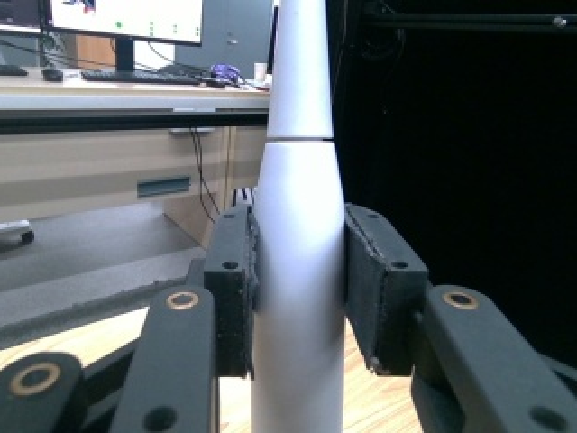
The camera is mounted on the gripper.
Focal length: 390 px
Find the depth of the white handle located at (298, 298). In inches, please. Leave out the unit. 3.6
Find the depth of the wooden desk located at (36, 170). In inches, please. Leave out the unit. 44.9
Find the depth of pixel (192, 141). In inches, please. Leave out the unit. 56.4
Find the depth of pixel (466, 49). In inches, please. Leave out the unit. 43.4
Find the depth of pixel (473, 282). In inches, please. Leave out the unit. 46.5
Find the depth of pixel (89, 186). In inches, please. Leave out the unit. 49.5
